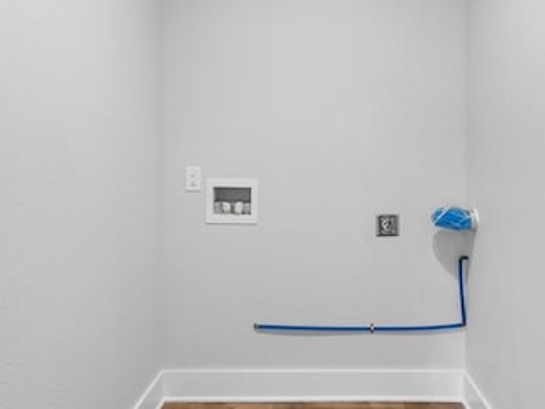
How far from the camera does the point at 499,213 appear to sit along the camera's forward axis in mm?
1968

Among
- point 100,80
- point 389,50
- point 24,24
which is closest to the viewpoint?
point 24,24

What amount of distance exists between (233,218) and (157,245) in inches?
15.2

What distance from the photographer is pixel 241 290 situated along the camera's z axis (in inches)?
102

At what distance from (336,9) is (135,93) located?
106cm

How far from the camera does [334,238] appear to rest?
8.27ft

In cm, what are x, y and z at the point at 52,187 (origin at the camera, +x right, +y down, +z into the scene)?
(-64, -6, 154)

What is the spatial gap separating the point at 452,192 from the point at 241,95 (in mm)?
1170

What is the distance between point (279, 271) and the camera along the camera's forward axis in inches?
101

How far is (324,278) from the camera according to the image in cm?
254

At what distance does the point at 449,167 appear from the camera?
8.02ft

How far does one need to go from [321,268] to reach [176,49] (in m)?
1.32

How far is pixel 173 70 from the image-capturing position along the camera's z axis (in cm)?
252

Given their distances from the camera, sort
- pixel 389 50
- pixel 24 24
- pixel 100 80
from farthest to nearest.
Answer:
pixel 389 50, pixel 100 80, pixel 24 24

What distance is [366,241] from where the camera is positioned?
2.51 meters

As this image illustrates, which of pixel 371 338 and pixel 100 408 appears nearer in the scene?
pixel 100 408

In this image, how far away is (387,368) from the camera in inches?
100

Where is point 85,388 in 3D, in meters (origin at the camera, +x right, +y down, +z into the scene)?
(-0.62, 0.61, 1.81)

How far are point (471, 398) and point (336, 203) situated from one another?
3.68 ft

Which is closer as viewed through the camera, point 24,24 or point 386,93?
point 24,24

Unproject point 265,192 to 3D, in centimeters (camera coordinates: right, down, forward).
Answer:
(-3, -7, 253)

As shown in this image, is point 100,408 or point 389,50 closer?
point 100,408

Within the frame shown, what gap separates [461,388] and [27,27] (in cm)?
241
